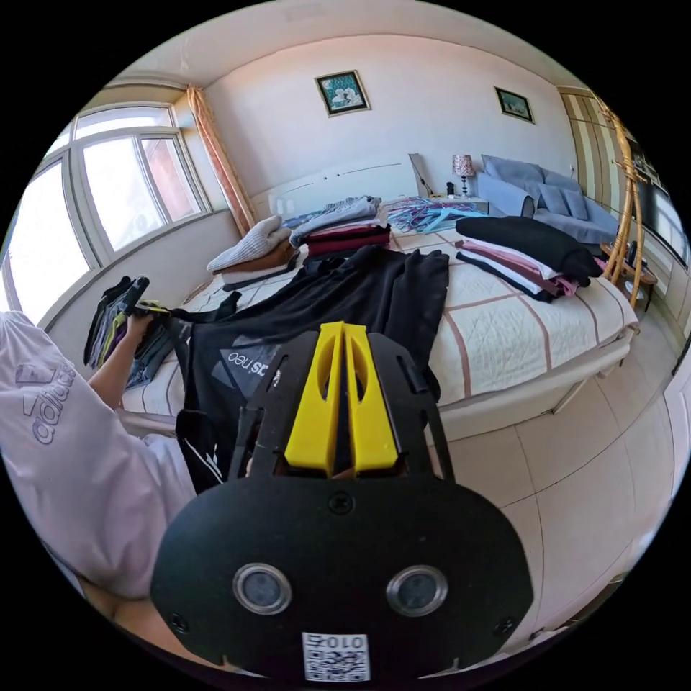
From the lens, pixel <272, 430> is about 2.6 inches away.
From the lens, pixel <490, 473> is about 20.9 inches away.
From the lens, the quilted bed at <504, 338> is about 10.7 inches away.
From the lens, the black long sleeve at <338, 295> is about 17.4 inches away.
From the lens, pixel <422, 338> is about 11.8 inches away.
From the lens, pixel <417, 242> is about 24.7 inches away.
